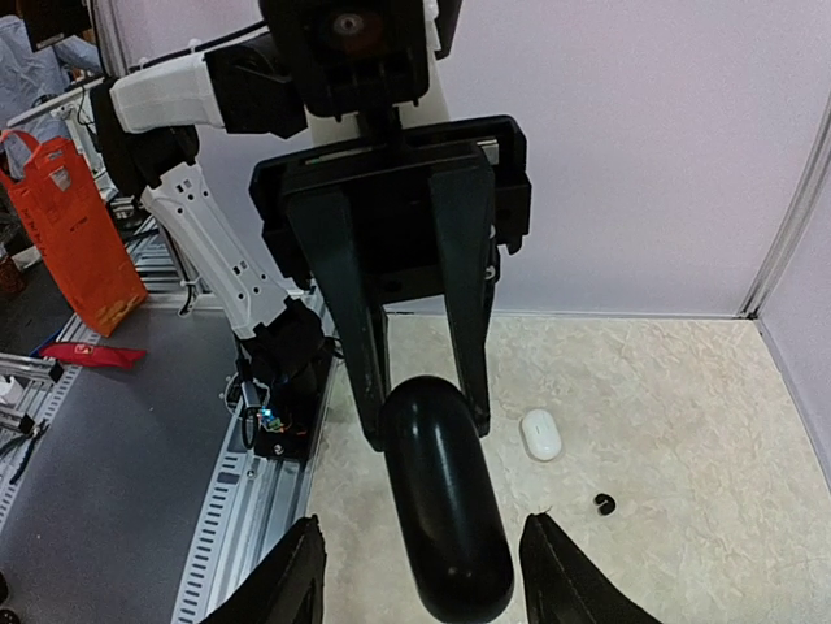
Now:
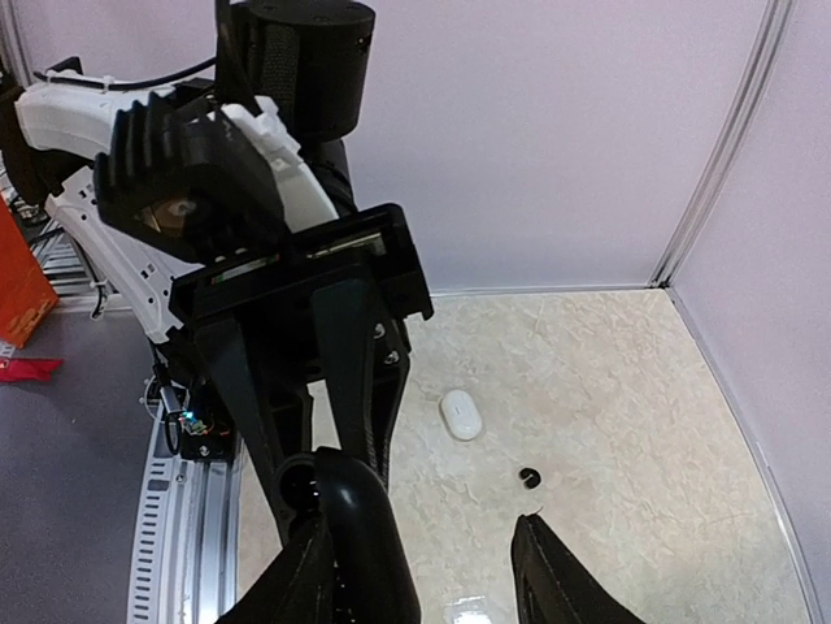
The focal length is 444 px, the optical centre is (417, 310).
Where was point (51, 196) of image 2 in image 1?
[148, 188]
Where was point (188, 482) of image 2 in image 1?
[259, 478]
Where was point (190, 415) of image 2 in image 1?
[268, 412]
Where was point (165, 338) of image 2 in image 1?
[252, 334]
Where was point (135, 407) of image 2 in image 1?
[214, 402]
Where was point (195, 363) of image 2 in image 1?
[279, 358]
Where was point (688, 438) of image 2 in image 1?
[768, 475]
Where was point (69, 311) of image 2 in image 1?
[157, 307]
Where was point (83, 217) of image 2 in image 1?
[179, 211]
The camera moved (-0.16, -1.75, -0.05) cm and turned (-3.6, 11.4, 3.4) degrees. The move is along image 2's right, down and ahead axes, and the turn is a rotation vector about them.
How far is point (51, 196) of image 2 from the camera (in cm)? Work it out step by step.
In image 1: (148, 188)
Lens distortion: too large to triangulate
Estimated depth: about 30.6 cm
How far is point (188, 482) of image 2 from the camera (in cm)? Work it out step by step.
In image 1: (259, 478)
Lens distortion: too large to triangulate
Estimated depth: about 44.7 cm
